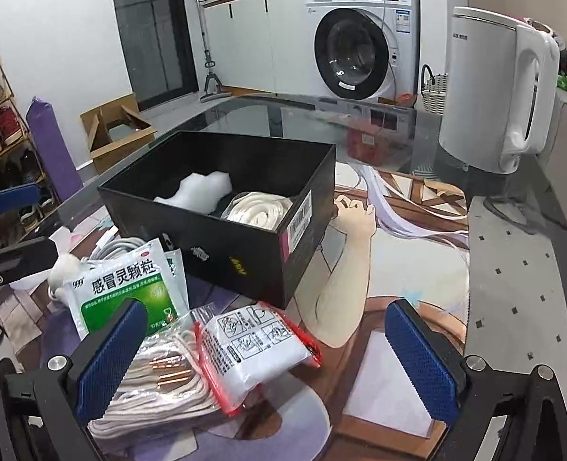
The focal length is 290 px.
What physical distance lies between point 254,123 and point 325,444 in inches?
19.30

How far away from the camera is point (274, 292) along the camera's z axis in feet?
0.620

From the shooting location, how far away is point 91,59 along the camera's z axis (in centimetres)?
104.9

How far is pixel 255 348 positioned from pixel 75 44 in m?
1.637

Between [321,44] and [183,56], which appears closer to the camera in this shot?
[321,44]

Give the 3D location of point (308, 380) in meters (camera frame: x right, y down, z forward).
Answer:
(0.016, 0.092, 0.159)

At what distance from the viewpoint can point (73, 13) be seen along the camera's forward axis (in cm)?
83.0

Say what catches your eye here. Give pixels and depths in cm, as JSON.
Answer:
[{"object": "green-and-white medicine packet", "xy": [125, 289], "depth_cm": 17.9}, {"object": "black box", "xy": [253, 253], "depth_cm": 17.1}, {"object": "printed mat", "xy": [394, 272], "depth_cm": 21.8}, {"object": "white kettle", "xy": [492, 92], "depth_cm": 26.8}, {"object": "red-edged white pouch", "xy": [258, 343], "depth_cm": 15.2}]

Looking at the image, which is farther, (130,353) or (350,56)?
(350,56)

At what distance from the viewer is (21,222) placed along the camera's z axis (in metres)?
0.934

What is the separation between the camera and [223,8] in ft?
5.528

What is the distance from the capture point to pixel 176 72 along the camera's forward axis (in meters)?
2.034

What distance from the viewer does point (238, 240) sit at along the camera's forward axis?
6.64 inches

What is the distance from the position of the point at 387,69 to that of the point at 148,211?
1.240m

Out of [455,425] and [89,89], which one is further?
[89,89]

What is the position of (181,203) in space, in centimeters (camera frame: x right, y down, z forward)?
(-9.6, -2.5, 25.8)

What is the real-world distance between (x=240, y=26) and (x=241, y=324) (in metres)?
2.197

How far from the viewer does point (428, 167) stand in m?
0.342
